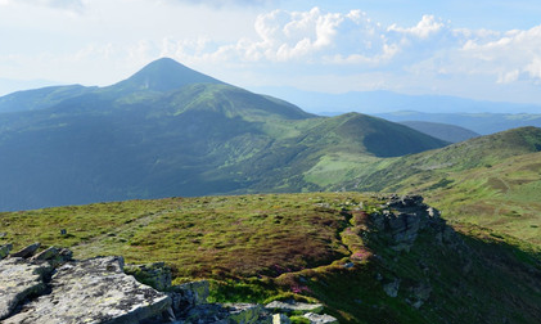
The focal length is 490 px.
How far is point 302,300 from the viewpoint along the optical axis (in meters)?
32.8

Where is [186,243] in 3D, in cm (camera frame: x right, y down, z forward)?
(-901, 986, 5790)

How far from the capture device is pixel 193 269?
3755cm

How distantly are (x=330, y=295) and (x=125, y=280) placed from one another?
26.8 m

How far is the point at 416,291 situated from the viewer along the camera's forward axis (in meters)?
46.8

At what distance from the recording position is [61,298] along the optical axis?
533 inches

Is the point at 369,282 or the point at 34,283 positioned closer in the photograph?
the point at 34,283

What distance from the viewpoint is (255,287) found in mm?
33878

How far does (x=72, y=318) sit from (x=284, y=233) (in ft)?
158

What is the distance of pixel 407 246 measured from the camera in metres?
61.7

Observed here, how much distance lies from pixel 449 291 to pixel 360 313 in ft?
69.7

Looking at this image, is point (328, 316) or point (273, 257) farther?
point (273, 257)

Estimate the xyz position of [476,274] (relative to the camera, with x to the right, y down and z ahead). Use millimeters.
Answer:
(27562, 15108, 60493)

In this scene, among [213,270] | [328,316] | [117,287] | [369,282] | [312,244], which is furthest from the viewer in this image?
[312,244]

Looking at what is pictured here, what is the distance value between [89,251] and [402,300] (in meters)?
33.5

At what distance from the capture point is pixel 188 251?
51385mm

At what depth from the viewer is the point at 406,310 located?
41280mm

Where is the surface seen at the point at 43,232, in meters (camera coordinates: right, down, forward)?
(-30.51, 10.79, 74.60)

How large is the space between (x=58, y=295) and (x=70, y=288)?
1.92ft

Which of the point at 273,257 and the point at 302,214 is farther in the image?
the point at 302,214

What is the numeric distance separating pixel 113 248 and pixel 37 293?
44.5 meters

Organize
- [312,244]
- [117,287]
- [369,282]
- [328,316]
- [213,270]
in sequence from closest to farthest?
[117,287], [328,316], [213,270], [369,282], [312,244]

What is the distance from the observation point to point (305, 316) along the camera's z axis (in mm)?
24777
